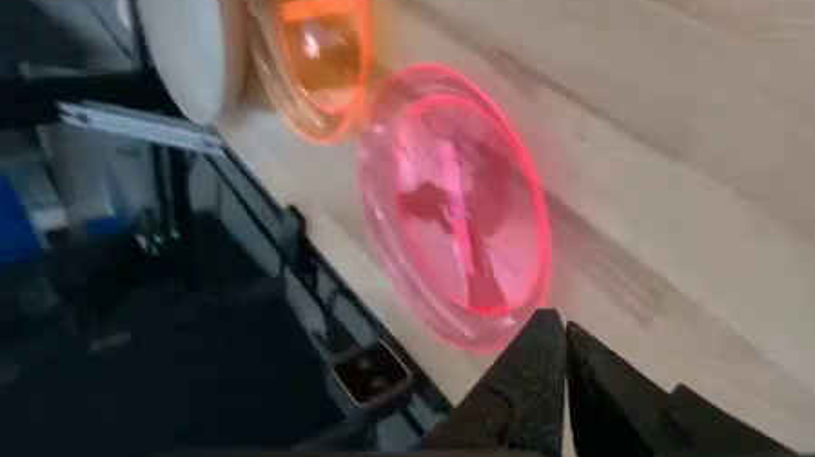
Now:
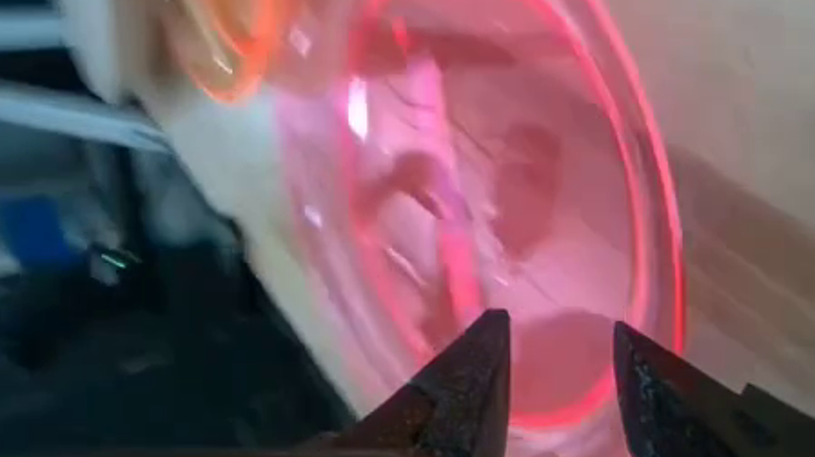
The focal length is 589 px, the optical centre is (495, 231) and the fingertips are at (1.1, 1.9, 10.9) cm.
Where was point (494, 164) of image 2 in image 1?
[478, 194]
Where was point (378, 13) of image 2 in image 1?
[423, 117]
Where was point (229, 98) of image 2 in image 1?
[317, 138]
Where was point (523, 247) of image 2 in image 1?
[489, 230]
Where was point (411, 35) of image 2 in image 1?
[440, 130]
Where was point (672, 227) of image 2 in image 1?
[549, 225]
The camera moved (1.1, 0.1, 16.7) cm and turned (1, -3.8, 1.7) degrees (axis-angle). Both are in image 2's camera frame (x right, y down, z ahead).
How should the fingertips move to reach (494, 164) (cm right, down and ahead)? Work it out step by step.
Match in image 1: (478, 194)
Lens distortion: small
With the camera's turn undone = (478, 194) rotated by (-1, 3.8, -1.7) degrees = (516, 204)
Parallax in y = 204 - 164 = 40 px
Pixels from centre = 204 - 231 = -27 px
Depth = (focal length * move down - pixels from centre * move ahead) / parallax = (589 * 0.1 - (-27) * 16.7) / 40 = (58.9 - (-450.9)) / 40 = 509.8 / 40 = 12.7 cm
Right of the camera = (x - centre x) * depth / focal length = (494 - 495) * 12.7 / 589 = 0.0 cm
Down from the camera = (y - centre y) * depth / focal length = (164 - 231) * 12.7 / 589 = -1.4 cm
Offset = (right, down, depth) - fingertips = (0.0, -1.4, 12.7) - (1.1, 1.9, 10.9) = (-1.1, -3.3, 1.8) cm
Between the fingers? no
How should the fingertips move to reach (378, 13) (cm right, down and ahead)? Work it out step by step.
Match in image 1: (423, 117)
Lens distortion: small
With the camera's turn undone = (423, 117) rotated by (-1, 3.8, -1.7) degrees = (459, 130)
Parallax in y = 130 - 13 = 117 px
Pixels from centre = 130 - 231 = -101 px
Depth = (focal length * move down - pixels from centre * move ahead) / parallax = (589 * 0.1 - (-101) * 16.7) / 117 = (58.9 - (-1686.7)) / 117 = 1745.6 / 117 = 14.9 cm
Right of the camera = (x - centre x) * depth / focal length = (378 - 495) * 14.9 / 589 = -3.0 cm
Down from the camera = (y - centre y) * depth / focal length = (13 - 231) * 14.9 / 589 = -5.5 cm
Offset = (right, down, depth) - fingertips = (-3.0, -5.5, 14.9) - (1.1, 1.9, 10.9) = (-4.1, -7.4, 4.0) cm
Between the fingers? no
